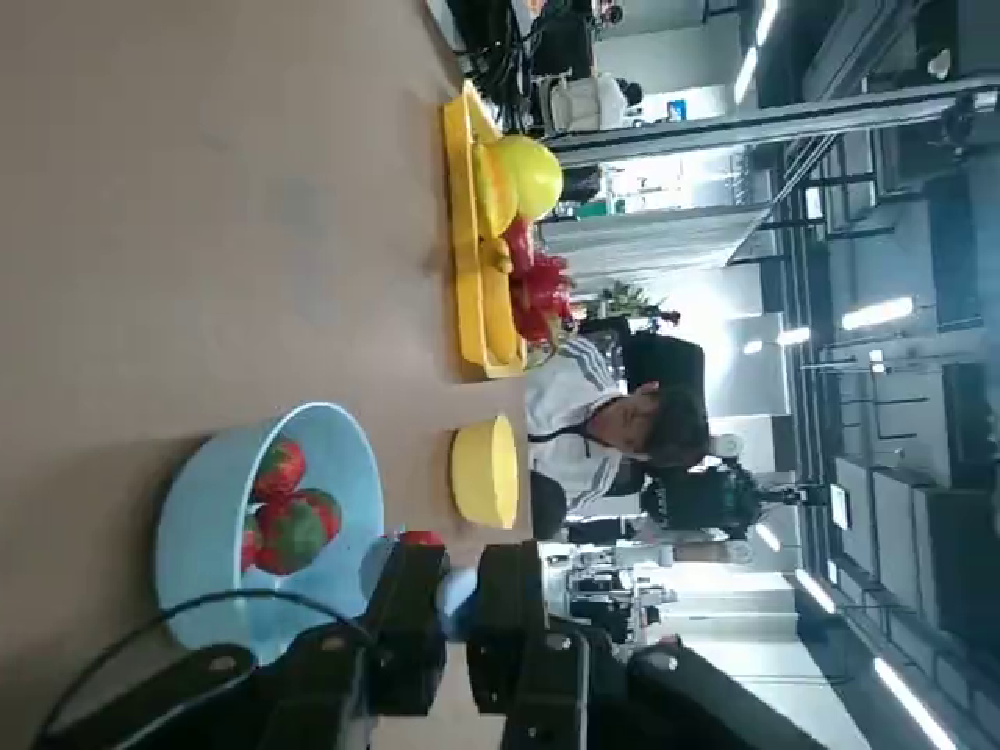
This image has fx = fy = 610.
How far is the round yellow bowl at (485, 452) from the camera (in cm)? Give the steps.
True size ~ 10.0 cm
Edges: (484, 422), (484, 524)
Apparent size = 524 - 422 = 102 px
Depth = focal length * true size / apparent size = 610 * 10.0 / 102 = 59.8 cm
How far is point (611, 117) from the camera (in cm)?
510.5
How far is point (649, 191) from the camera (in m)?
6.528
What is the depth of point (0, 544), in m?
0.174
